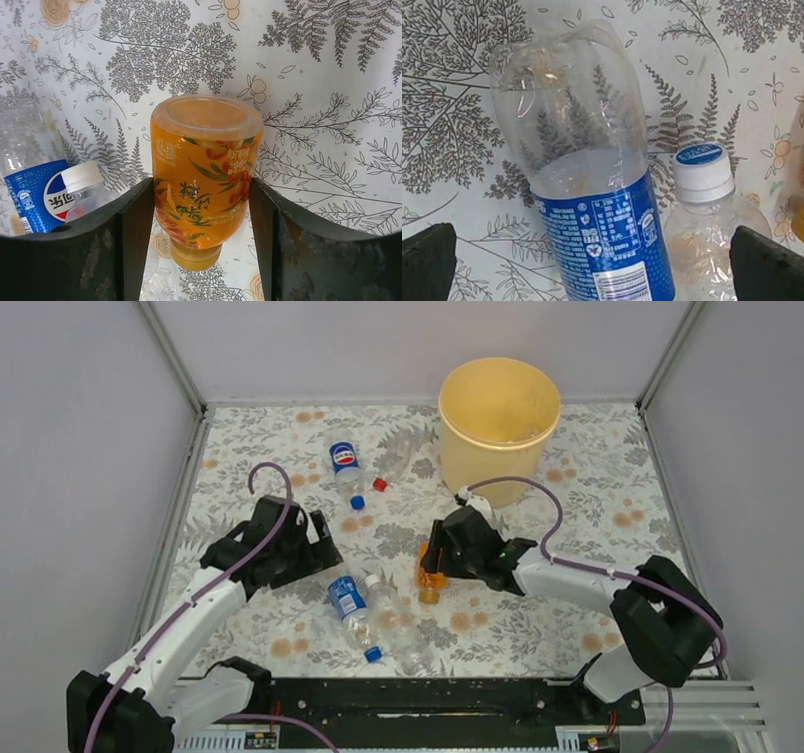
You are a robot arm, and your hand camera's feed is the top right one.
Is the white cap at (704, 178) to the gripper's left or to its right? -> right
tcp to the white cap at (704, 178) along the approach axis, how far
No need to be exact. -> approx. 71 millimeters
